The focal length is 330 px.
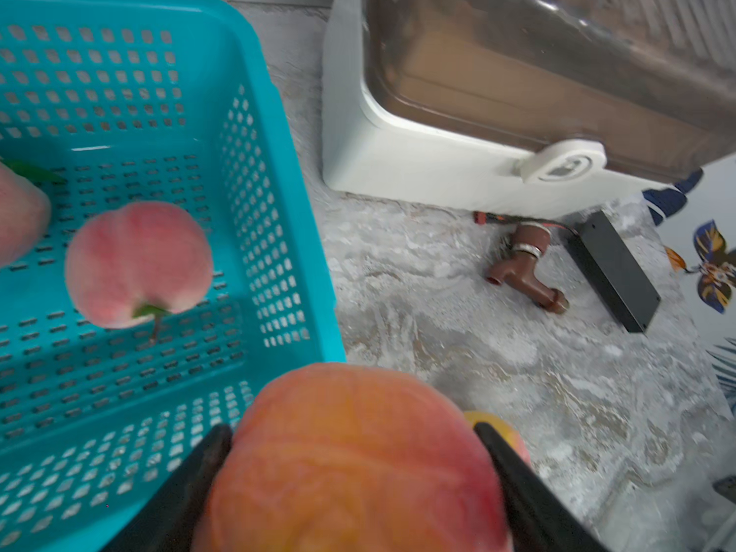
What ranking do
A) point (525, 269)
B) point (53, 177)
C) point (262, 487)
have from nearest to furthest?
point (262, 487), point (53, 177), point (525, 269)

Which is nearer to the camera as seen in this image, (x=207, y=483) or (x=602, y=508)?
(x=207, y=483)

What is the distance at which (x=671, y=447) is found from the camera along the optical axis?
462 mm

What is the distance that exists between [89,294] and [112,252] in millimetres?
26

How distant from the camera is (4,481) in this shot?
7.08 inches

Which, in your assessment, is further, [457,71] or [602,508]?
[602,508]

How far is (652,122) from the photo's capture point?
0.775 ft

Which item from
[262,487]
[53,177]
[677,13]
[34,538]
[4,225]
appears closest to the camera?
[262,487]

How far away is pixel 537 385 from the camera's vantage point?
0.387 m

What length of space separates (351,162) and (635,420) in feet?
1.541

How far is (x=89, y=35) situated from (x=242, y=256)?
157 mm

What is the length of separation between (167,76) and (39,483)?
241 mm

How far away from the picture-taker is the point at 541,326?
40.4cm

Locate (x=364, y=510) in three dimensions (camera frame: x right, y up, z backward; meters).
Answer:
(-0.001, -0.042, -0.066)

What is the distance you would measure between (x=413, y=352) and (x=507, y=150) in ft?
0.614

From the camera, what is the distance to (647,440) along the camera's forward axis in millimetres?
446

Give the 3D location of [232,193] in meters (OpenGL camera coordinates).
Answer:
(-0.107, 0.062, -0.254)

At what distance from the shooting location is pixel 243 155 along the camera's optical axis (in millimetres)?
228

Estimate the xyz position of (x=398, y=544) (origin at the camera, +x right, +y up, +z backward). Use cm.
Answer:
(0.6, -4.7, -6.5)

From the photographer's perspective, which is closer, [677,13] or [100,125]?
[677,13]

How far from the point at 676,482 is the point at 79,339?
0.665m

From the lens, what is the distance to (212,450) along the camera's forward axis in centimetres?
8.2

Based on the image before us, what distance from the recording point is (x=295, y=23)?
334mm
